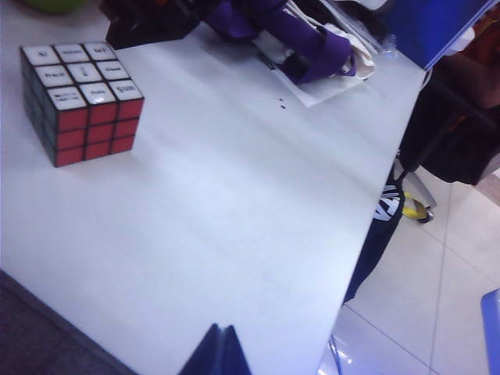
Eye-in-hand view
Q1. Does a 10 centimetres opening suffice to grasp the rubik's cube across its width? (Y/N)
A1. Y

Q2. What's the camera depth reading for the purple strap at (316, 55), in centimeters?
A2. roughly 39.3 centimetres

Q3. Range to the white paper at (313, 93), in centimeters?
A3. roughly 44.1 centimetres

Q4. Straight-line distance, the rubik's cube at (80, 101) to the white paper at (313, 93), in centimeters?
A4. roughly 29.5 centimetres

